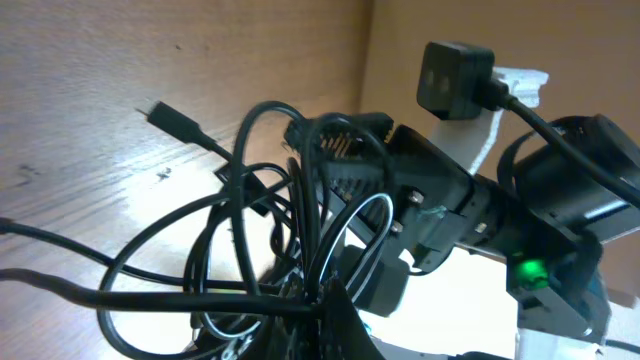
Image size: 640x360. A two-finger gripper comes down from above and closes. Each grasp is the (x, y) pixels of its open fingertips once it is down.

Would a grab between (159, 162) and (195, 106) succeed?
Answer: Yes

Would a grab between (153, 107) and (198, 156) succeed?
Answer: No

